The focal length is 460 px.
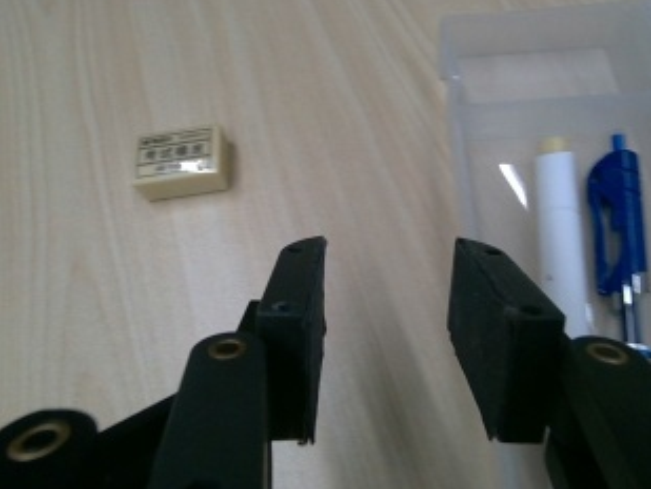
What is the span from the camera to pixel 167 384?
0.484 feet

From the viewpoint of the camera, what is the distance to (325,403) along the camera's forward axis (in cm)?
13.9

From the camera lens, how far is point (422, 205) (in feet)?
0.530

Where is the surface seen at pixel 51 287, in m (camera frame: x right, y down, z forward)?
(-0.097, 0.015, 0.166)

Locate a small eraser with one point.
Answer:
(182, 163)

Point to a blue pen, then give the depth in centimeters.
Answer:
[618, 218], 14.0 centimeters

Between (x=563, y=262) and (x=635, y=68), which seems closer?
(x=563, y=262)

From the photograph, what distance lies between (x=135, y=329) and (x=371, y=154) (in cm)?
10.4

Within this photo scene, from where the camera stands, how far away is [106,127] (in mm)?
192

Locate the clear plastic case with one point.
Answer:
(571, 72)

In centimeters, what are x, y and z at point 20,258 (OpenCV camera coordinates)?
(-11.2, 0.5, 17.2)

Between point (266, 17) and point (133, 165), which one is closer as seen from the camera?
point (133, 165)

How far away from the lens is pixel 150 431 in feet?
0.214

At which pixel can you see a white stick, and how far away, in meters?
[559,230], 0.139 meters

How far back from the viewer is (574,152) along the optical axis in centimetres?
16.3

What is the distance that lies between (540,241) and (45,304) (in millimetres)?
170

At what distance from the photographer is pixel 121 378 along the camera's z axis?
0.150 metres

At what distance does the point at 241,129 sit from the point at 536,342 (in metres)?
0.145

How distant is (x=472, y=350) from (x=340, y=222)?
0.083 m

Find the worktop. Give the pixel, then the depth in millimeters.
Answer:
(22,304), 165 millimeters

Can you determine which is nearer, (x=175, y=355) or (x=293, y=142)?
(x=175, y=355)

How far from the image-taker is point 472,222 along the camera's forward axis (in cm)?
15.6
